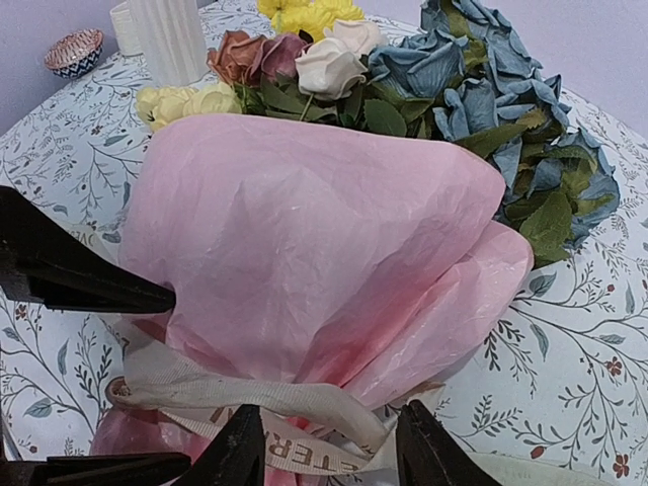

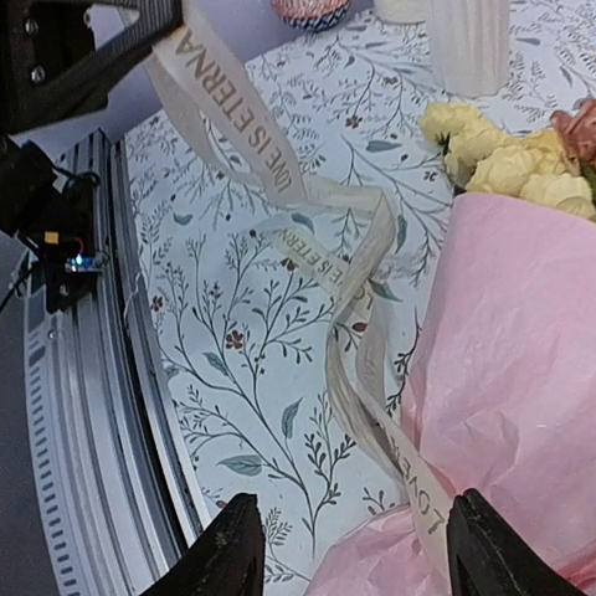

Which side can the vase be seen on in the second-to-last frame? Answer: left
